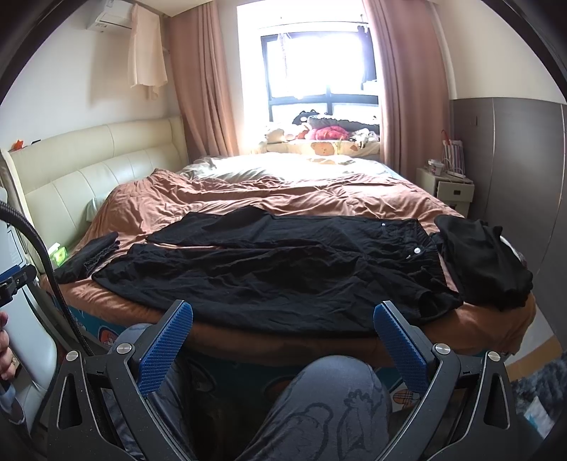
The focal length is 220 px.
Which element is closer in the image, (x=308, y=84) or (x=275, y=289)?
(x=275, y=289)

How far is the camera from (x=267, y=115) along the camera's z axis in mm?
2425

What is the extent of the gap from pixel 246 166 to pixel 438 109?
1690 millimetres

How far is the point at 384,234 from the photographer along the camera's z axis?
0.560m

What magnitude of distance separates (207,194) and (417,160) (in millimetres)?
1654

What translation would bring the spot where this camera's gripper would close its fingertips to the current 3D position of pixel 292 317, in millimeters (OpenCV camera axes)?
(14, 79, 219)

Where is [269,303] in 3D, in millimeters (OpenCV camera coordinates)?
(-22, 102, 391)

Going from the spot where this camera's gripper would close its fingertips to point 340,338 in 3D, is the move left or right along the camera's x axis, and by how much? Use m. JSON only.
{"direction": "right", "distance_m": 0.086}

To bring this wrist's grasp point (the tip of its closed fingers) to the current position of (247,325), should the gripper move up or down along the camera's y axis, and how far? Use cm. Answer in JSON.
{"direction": "down", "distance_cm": 9.0}

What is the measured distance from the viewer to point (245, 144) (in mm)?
1878

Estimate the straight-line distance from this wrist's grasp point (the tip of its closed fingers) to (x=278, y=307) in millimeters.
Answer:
253

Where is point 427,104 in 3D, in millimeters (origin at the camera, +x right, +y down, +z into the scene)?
(1213, -1173, 1342)

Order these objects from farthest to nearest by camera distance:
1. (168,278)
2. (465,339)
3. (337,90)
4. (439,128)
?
(337,90) → (439,128) → (168,278) → (465,339)

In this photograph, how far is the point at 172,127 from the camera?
1724mm

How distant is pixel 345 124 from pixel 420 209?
1463 mm

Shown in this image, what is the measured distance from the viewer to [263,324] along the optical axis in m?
0.340

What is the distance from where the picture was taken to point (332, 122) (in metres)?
1.856

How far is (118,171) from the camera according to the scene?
1.146 metres

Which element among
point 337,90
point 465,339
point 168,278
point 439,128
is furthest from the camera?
point 337,90

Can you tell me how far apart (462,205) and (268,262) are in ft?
5.577

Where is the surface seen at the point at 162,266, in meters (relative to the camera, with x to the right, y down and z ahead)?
(-0.296, 0.054, 0.508)

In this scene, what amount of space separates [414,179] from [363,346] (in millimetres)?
1809

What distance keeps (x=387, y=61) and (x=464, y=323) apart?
6.284ft

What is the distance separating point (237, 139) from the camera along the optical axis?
1860 mm

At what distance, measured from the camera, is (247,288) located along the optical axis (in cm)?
42.7

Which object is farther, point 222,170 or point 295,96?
point 295,96
